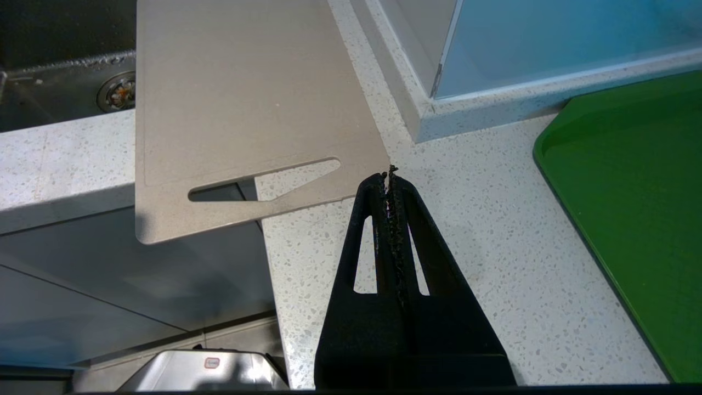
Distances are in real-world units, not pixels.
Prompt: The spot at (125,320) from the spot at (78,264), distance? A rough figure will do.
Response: roughly 14 in

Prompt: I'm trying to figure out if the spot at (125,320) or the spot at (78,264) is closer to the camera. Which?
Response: the spot at (78,264)

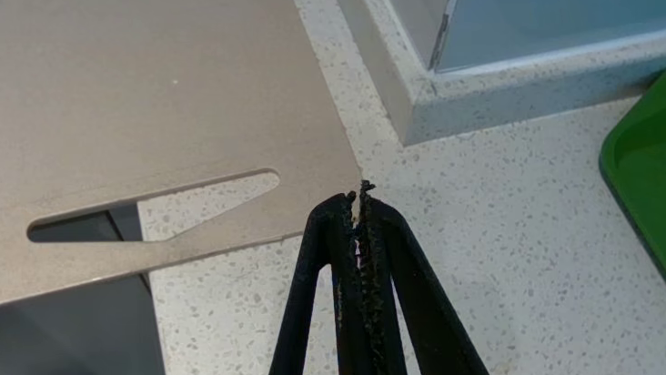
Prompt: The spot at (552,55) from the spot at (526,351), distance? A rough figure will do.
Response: roughly 7 in

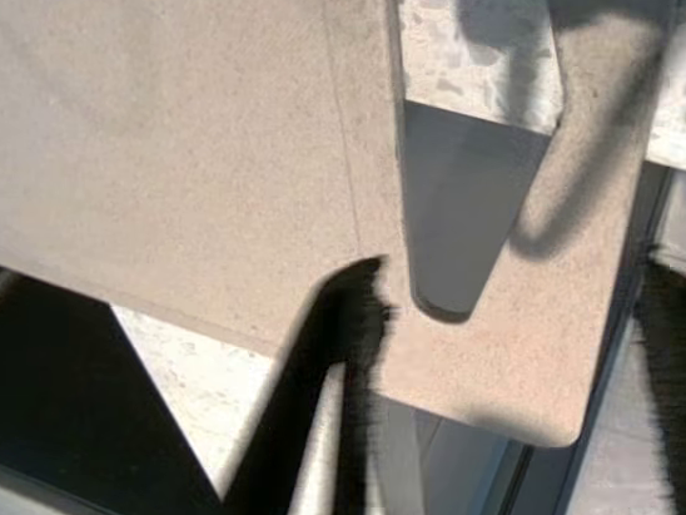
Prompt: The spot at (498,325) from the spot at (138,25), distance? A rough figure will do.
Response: roughly 4 in

